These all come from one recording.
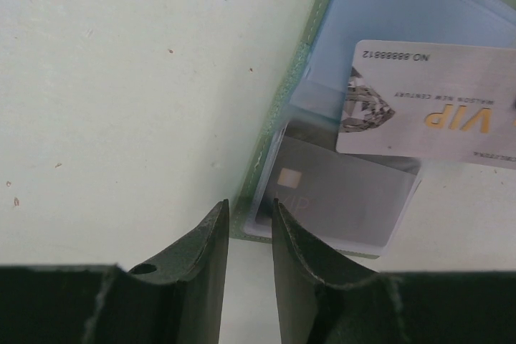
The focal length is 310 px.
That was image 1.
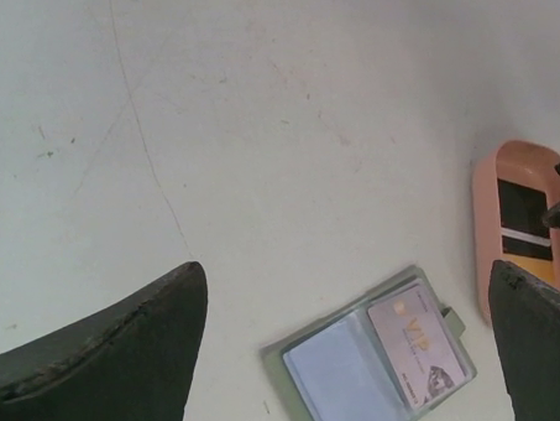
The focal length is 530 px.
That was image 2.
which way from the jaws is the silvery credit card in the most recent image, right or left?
right
